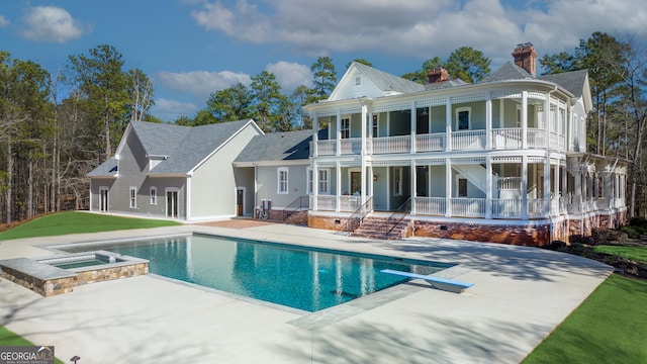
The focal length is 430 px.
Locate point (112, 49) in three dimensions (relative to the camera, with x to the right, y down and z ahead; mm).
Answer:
(-22367, -14107, 45281)

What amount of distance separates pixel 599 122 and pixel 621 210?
11.4 m

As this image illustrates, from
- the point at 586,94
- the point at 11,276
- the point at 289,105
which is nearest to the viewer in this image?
the point at 11,276

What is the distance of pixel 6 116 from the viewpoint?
3372 cm

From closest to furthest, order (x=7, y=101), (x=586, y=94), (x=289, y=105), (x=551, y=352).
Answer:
1. (x=551, y=352)
2. (x=586, y=94)
3. (x=7, y=101)
4. (x=289, y=105)

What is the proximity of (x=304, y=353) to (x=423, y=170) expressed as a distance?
1933cm

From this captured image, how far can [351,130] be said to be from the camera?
2533cm

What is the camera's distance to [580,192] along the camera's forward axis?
73.7 ft

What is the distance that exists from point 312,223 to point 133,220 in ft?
40.0

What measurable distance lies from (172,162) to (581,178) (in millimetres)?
26709

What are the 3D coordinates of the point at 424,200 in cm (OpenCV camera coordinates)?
(491, 91, 2084)

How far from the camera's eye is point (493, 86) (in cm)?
1875

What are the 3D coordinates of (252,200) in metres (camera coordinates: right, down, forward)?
(-5.38, 1.41, 32.19)

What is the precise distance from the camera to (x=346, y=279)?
1324cm

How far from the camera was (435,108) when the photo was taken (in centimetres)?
2252

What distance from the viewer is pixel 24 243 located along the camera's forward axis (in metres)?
18.4

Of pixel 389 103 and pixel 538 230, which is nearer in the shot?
pixel 538 230

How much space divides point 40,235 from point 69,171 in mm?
26113

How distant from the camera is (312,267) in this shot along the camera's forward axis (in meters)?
15.0

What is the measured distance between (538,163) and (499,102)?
3391 mm

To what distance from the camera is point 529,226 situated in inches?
702

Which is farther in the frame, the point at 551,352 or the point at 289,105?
the point at 289,105
